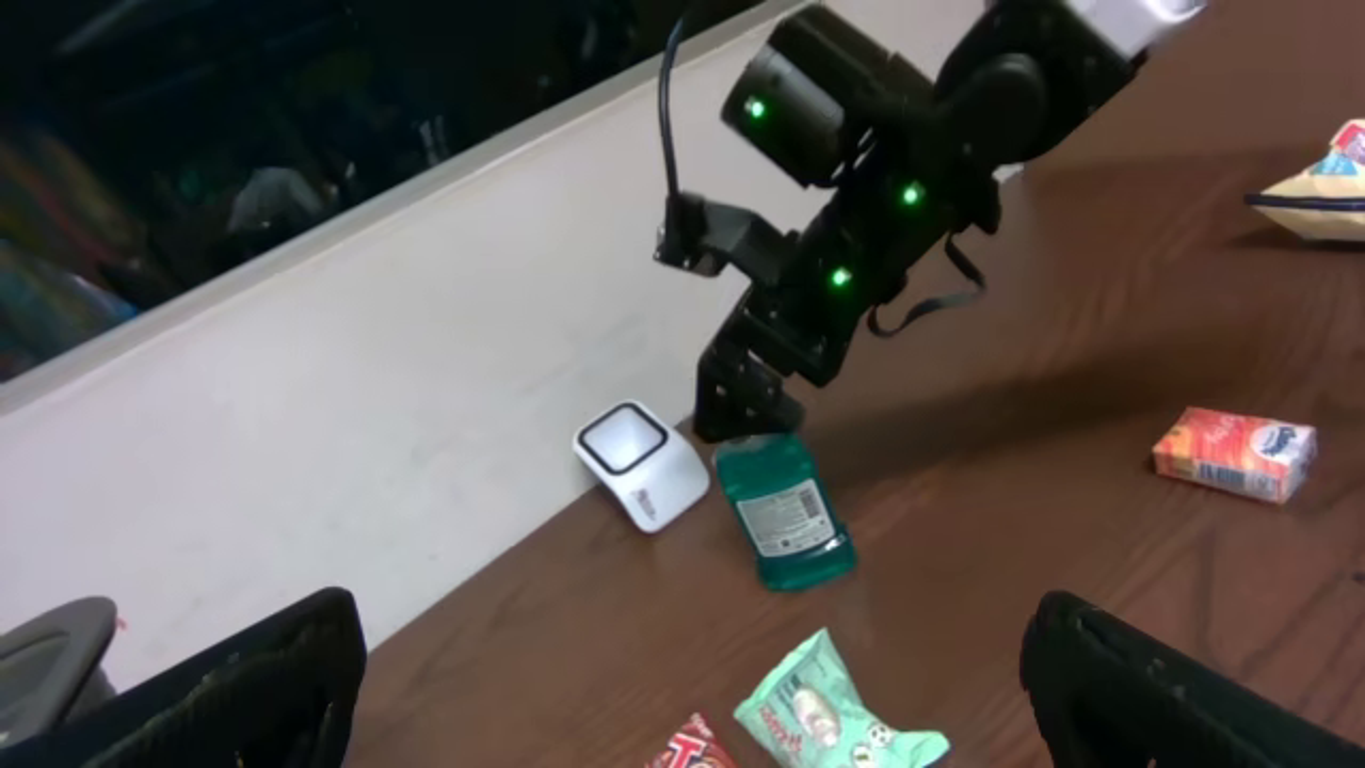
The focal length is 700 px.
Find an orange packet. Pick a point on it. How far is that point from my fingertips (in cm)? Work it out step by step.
Where the fingertips would meet: at (679, 630), depth ≈ 9.5 cm
Orange packet: at (1244, 455), depth ≈ 43.4 cm
Forward = object depth − fingertip depth = 43.4 − 9.5 = 33.9 cm
Right of the fingertips ≈ 35.4 cm
Down from the fingertips ≈ 1.1 cm
Distance = √(forward² + right² + down²) = √(33.9² + 35.4² + 1.1²) = 49.0 cm
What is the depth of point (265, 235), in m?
0.695
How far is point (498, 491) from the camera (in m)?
0.733
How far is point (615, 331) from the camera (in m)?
0.765
